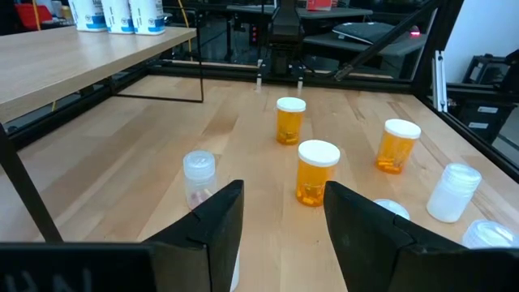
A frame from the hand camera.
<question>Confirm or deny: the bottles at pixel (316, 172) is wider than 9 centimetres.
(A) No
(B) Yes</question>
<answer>(A)</answer>
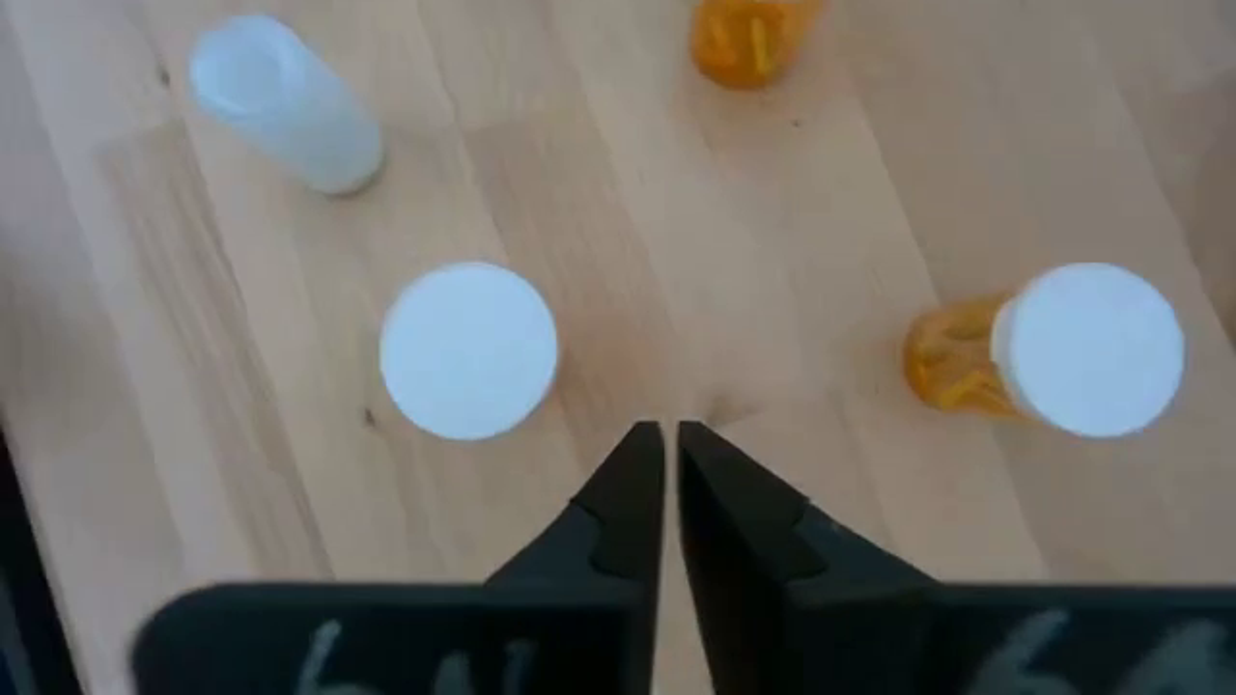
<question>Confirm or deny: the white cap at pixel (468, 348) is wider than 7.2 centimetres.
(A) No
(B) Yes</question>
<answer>(A)</answer>
